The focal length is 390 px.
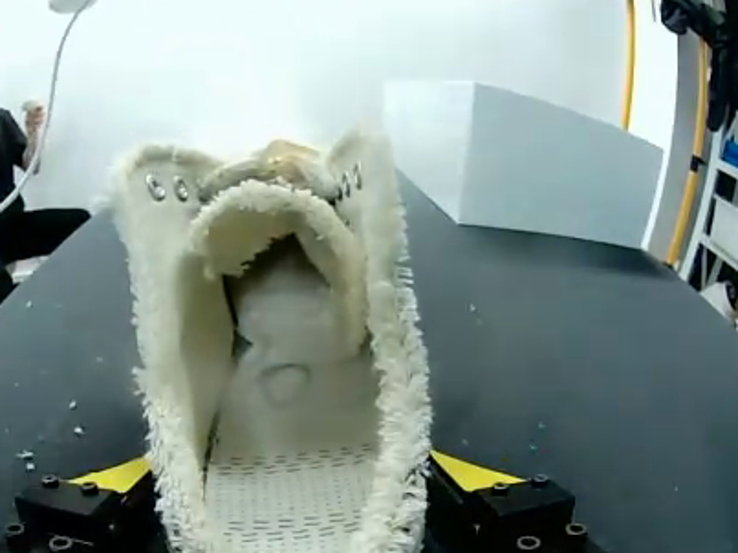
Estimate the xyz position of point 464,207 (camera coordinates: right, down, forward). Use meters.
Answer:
(0.095, -0.069, 0.374)

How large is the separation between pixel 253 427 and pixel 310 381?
0.03 meters

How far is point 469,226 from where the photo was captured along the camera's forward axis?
1.248 feet

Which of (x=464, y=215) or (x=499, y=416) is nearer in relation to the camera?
(x=499, y=416)

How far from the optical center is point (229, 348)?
0.14m

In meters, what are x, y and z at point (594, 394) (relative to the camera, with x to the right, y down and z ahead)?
(0.122, 0.056, 0.173)

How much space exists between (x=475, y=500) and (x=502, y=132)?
0.34 metres

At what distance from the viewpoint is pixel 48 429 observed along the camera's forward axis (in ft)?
0.36

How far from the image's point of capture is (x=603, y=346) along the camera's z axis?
0.705 ft

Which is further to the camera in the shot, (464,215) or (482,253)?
(464,215)

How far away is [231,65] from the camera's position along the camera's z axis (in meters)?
1.27

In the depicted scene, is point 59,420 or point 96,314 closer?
point 59,420

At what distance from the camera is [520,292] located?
263 mm

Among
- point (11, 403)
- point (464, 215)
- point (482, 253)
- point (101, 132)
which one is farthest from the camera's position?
point (101, 132)

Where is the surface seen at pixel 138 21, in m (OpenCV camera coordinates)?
(-0.826, -1.059, 1.082)

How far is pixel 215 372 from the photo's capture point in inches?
4.97

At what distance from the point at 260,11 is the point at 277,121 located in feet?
1.55

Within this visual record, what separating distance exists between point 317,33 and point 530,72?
3.012 feet

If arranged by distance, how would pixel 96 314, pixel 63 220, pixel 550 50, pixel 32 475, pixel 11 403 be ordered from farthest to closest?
1. pixel 550 50
2. pixel 63 220
3. pixel 96 314
4. pixel 11 403
5. pixel 32 475

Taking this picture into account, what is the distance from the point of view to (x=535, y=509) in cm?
6.8

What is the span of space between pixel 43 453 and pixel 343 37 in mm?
1575

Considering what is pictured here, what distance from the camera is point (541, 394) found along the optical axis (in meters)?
0.17

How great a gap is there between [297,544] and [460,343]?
140 mm
